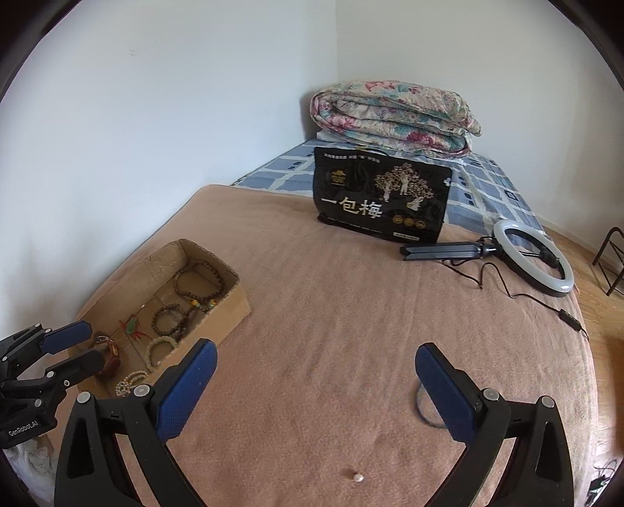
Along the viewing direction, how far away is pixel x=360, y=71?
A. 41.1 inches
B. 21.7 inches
A

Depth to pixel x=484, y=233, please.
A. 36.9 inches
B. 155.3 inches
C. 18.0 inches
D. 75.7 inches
C

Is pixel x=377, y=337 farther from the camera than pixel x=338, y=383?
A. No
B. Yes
B

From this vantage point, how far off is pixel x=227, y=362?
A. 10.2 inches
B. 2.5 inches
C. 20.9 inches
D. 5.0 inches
A

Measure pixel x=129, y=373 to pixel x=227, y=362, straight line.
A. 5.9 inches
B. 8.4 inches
A

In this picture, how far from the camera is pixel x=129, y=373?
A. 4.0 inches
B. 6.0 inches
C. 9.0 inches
C

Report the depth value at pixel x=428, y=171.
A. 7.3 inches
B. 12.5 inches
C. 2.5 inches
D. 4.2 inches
B

